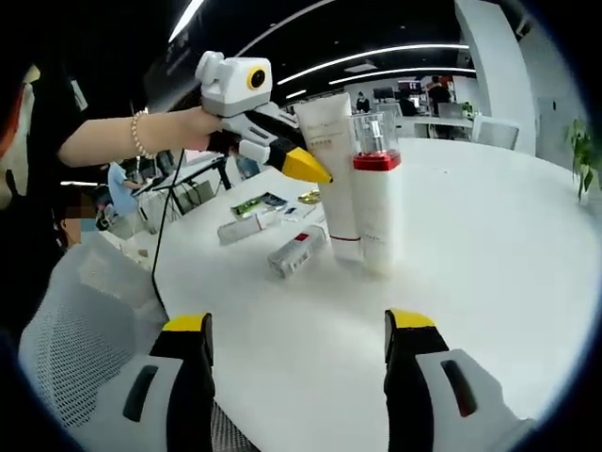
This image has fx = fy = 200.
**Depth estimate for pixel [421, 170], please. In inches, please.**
17.2 in

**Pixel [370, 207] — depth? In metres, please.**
0.170 m

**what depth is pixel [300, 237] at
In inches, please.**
10.3 in

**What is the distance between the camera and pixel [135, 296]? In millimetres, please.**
258 mm

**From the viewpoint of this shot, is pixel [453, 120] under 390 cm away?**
Yes

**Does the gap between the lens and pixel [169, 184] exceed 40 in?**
No

